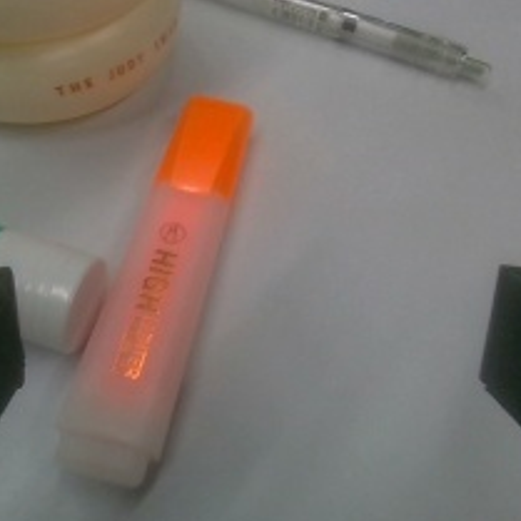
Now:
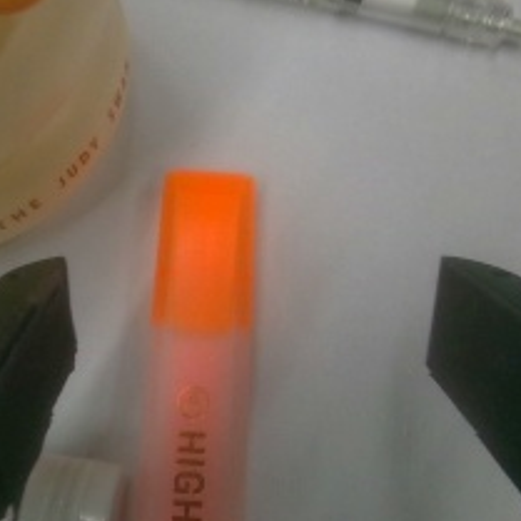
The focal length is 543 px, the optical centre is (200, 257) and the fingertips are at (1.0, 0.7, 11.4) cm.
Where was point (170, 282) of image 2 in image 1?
[175, 158]
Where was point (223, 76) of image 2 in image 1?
[244, 62]
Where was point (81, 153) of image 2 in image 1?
[128, 59]
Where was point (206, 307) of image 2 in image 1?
[198, 177]
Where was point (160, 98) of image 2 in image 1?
[195, 67]
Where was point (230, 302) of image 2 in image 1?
[218, 178]
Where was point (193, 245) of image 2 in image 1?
[197, 138]
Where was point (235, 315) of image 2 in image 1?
[220, 188]
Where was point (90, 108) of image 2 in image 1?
[143, 28]
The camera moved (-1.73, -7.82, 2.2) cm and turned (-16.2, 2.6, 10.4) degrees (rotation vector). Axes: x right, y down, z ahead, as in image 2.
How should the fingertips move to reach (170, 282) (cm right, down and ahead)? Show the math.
In image 1: (175, 158)
Lens distortion: small
Without the rotation = (175, 158) rotated by (16.2, -2.6, -10.4) degrees = (112, -5)
Parallax in y = -5 - 282 = -287 px
Pixels from centre = -5 - 257 = -262 px
Depth = (focal length * move down - pixels from centre * move ahead) / parallax = (543 * (-7.82) - (-262) * 2.2) / (-287) = (-4246.26 - (-576.4)) / (-287) = -3669.86 / (-287) = 12.8 cm
Right of the camera = (x - centre x) * depth / focal length = (170 - 200) * 12.8 / 543 = -0.7 cm
Down from the camera = (y - centre y) * depth / focal length = (282 - 257) * 12.8 / 543 = 0.6 cm
From the fingertips = (right, down, depth) - fingertips = (-0.7, 0.6, 12.8) - (1.0, 0.7, 11.4) = (-1.7, -0.1, 1.4) cm
Between the fingers? maybe
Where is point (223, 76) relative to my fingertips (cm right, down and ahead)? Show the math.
In image 1: (244, 62)
Lens distortion: small
Without the rotation = (244, 62) rotated by (16.2, -2.6, -10.4) degrees = (167, -139)
Parallax in y = -139 - 76 = -215 px
Pixels from centre = -139 - 257 = -396 px
Depth = (focal length * move down - pixels from centre * move ahead) / parallax = (543 * (-7.82) - (-396) * 2.2) / (-215) = (-4246.26 - (-871.2)) / (-215) = -3375.06 / (-215) = 15.7 cm
Right of the camera = (x - centre x) * depth / focal length = (223 - 200) * 15.7 / 543 = 0.7 cm
Down from the camera = (y - centre y) * depth / focal length = (76 - 257) * 15.7 / 543 = -5.2 cm
From the fingertips = (right, down, depth) - fingertips = (0.7, -5.2, 15.7) - (1.0, 0.7, 11.4) = (-0.3, -5.9, 4.3) cm
Between the fingers? no
